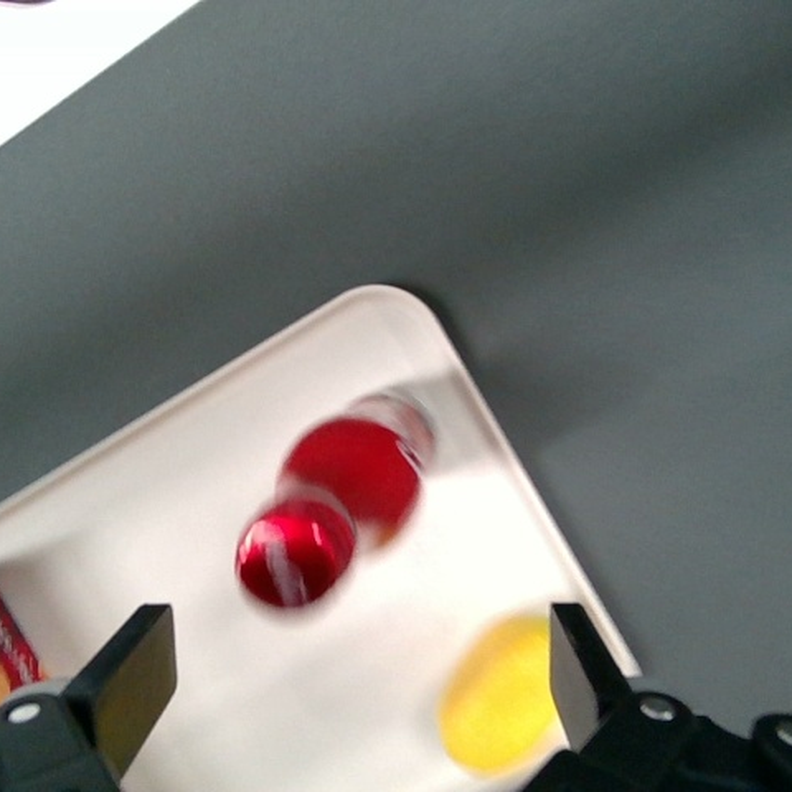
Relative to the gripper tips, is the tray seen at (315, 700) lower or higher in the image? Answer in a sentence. The tray seen at (315, 700) is lower in the image.
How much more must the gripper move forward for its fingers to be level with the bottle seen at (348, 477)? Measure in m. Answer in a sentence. The approach-axis offset between the TCP and the bottle seen at (348, 477) is 0.071 metres.
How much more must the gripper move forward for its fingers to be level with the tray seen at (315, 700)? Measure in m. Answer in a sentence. The approach-axis offset between the TCP and the tray seen at (315, 700) is 0.177 metres.
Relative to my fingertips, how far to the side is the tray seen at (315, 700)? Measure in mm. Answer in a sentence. The lateral move that lines the hand up with the tray seen at (315, 700) is 35 millimetres left.
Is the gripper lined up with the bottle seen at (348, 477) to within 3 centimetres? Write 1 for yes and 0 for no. 1
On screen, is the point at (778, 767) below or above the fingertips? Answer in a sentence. In the picture, the point at (778, 767) is below the fingertips.
